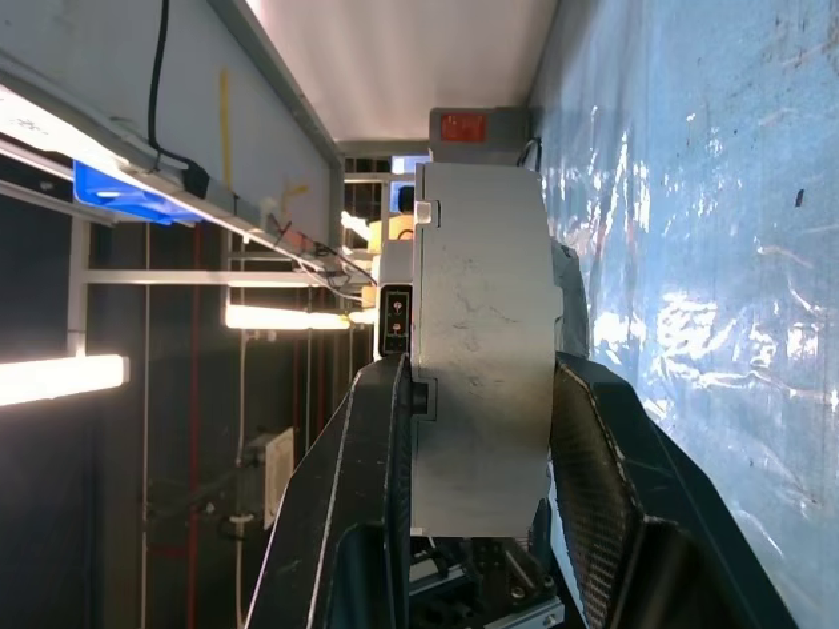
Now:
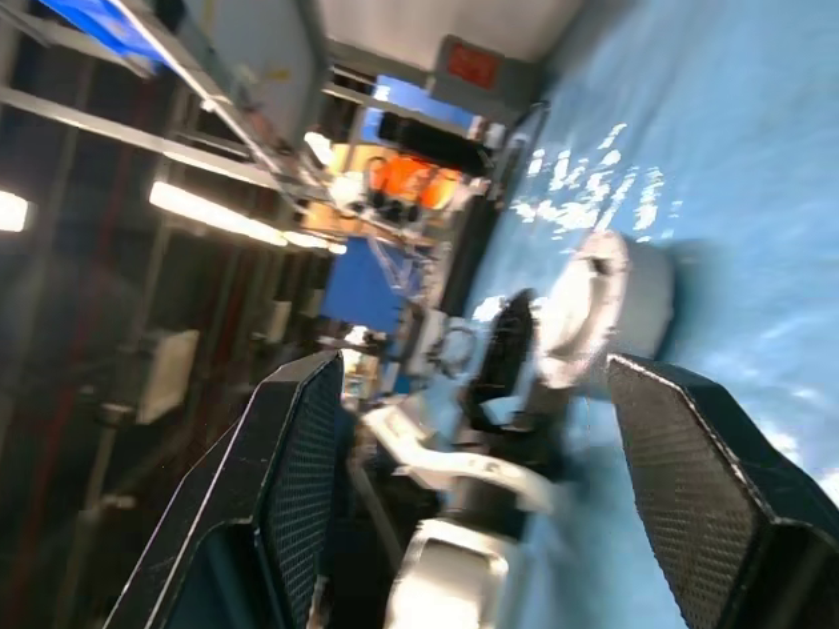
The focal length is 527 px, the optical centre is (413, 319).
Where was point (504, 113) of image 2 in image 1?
[504, 158]
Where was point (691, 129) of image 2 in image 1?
[645, 149]
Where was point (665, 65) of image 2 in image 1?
[613, 93]
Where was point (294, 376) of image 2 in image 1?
on the gripper
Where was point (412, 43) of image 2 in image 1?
[406, 123]
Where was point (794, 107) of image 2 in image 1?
[708, 118]
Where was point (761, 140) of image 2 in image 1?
[694, 151]
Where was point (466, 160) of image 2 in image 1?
hidden
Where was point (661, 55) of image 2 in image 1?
[609, 84]
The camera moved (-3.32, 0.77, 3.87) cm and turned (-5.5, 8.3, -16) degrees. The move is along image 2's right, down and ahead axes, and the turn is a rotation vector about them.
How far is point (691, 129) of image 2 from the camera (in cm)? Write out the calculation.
Same point in image 1: (645, 149)
Lens distortion: small
Corrected for the turn = (645, 149) rotated by (5.5, -8.3, 16) degrees = (608, 163)
Parallax in x = 608 - 691 = -83 px
Pixels from centre = 608 - 413 = 195 px
Depth = (focal length × move right - pixels from centre × move ahead) / parallax = (527 × (-3.32) - 195 × 3.87) / (-83) = (-1749.64 - 754.65) / (-83) = -2504.29 / (-83) = 30.2 cm
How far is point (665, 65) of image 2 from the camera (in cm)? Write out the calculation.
Same point in image 1: (613, 93)
Lens distortion: small
Corrected for the turn = (613, 93) rotated by (5.5, -8.3, 16) degrees = (597, 99)
Parallax in x = 597 - 665 = -68 px
Pixels from centre = 597 - 413 = 184 px
Depth = (focal length × move right - pixels from centre × move ahead) / parallax = (527 × (-3.32) - 184 × 3.87) / (-68) = (-1749.64 - 712.08) / (-68) = -2461.72 / (-68) = 36.2 cm
